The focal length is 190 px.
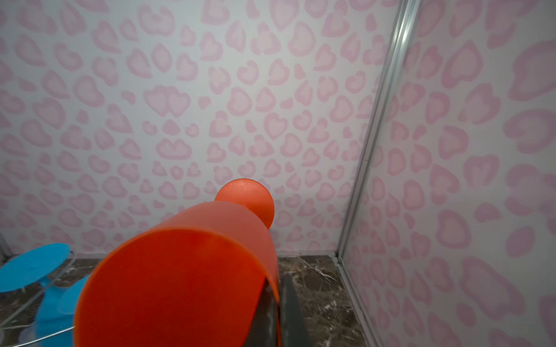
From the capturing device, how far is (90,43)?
1.539 ft

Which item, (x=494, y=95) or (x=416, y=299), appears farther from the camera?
(x=416, y=299)

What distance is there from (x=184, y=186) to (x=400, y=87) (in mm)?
693

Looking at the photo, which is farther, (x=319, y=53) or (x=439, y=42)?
(x=319, y=53)

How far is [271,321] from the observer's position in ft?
0.213

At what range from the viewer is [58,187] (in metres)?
0.596

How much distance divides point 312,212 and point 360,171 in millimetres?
218

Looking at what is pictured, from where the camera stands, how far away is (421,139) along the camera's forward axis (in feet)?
1.493

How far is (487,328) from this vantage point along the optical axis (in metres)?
0.322

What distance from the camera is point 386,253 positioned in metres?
0.562

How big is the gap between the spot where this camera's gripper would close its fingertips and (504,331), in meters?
0.449

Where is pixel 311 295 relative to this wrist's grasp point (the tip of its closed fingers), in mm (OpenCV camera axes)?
(113, 307, 519)

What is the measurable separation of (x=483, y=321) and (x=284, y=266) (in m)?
0.497

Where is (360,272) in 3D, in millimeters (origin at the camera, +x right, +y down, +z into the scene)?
(296, 323, 683)

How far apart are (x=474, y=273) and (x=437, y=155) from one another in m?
0.214

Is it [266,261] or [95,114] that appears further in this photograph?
[95,114]

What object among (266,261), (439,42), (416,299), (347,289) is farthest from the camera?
(347,289)

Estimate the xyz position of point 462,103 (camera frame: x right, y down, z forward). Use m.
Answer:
(0.355, -0.128, 0.371)

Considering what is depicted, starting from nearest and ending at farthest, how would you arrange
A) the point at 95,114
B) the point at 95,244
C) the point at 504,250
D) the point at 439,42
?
1. the point at 504,250
2. the point at 439,42
3. the point at 95,114
4. the point at 95,244

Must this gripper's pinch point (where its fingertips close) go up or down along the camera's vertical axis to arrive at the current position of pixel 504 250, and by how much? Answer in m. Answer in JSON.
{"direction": "down", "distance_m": 0.061}

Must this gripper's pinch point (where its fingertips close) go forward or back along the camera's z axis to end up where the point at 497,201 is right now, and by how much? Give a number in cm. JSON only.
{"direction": "forward", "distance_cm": 22.0}

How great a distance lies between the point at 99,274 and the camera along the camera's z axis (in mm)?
76

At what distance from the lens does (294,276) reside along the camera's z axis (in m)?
0.668

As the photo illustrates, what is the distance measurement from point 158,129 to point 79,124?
204 mm

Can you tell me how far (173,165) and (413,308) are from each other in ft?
2.431

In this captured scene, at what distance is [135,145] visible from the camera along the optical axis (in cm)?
57.2

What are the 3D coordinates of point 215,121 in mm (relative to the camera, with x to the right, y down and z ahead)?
(-178, -145, 567)
